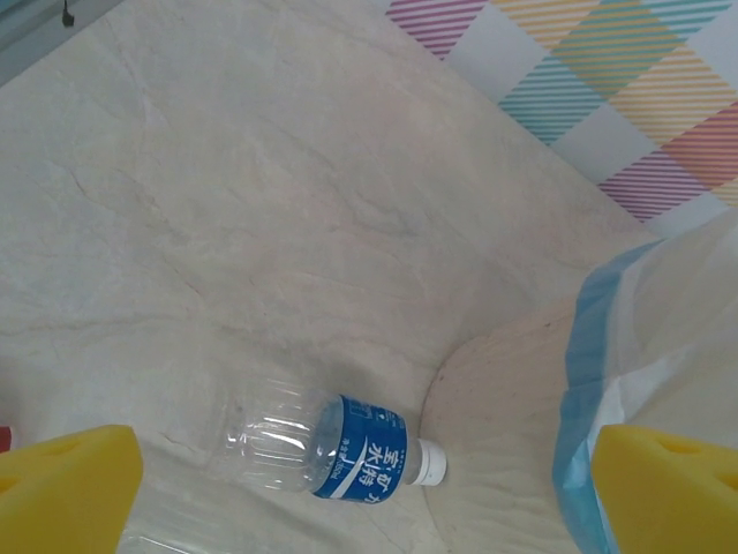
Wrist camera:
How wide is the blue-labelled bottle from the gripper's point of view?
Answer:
roughly 6.3 cm
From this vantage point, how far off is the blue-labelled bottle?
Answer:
roughly 32.4 cm
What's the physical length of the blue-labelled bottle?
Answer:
roughly 15.7 cm
